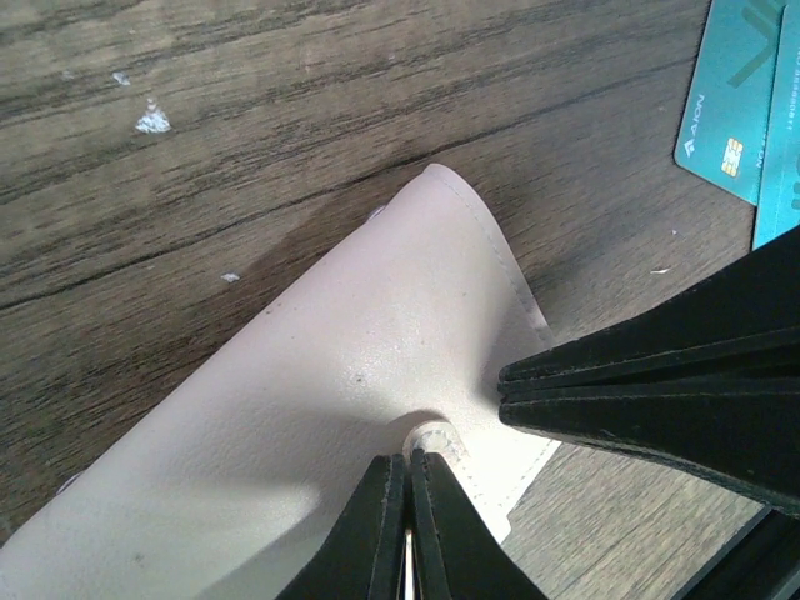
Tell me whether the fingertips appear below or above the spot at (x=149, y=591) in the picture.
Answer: above
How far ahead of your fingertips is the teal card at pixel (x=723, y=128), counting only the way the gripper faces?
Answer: approximately 9.1 centimetres
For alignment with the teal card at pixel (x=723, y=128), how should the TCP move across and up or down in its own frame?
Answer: right by 10.0 centimetres, then up by 5.8 centimetres
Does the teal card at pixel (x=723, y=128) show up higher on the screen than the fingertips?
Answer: yes
